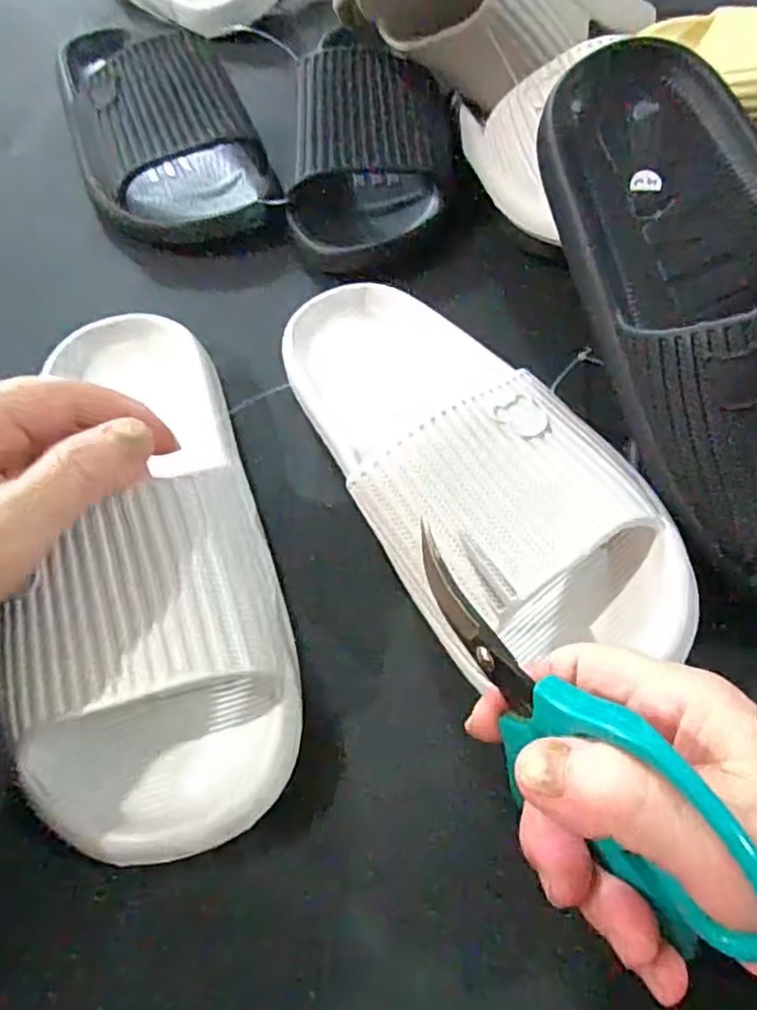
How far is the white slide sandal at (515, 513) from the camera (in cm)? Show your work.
Edges: (361, 284), (602, 644)
Actual span ≈ 18.4 cm
Span in the image = sqrt((602 - 361)^2 + (644 - 284)^2) = 433 px
Focal length ≈ 670 px
Depth = focal length * actual span / span in the image = 670 * 18.4 / 433 = 28.5 cm
